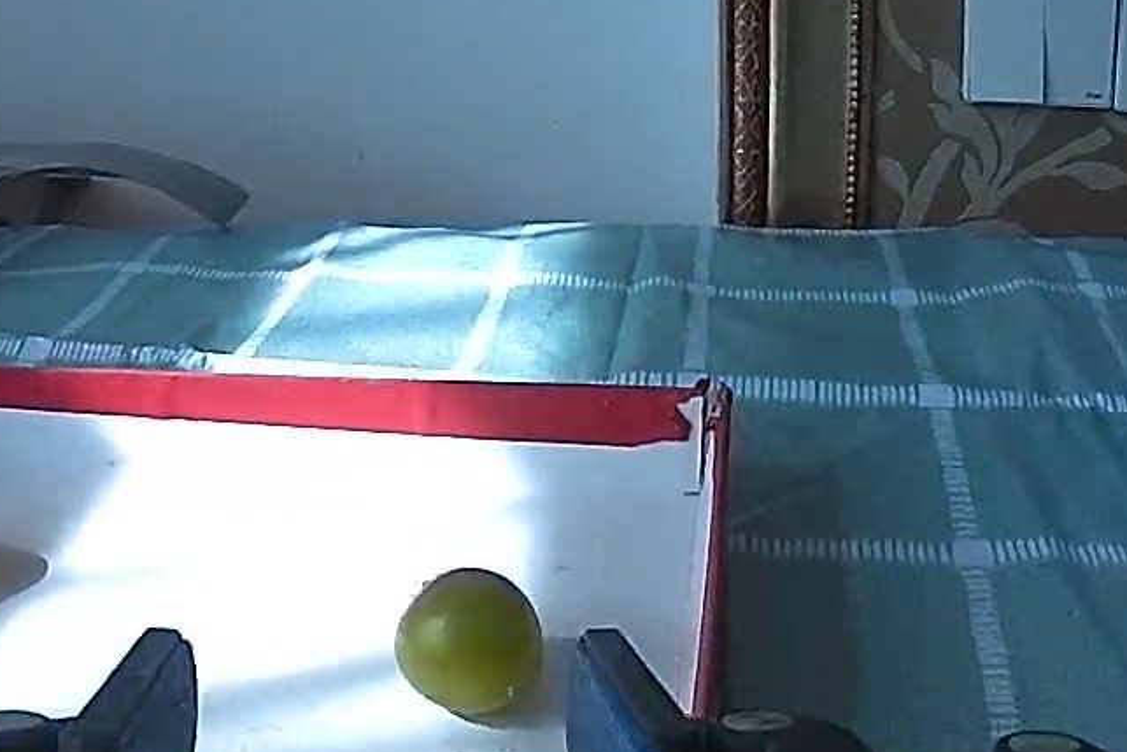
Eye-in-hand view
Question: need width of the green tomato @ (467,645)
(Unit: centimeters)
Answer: About 3.5 cm

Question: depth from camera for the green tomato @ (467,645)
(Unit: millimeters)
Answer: About 298 mm

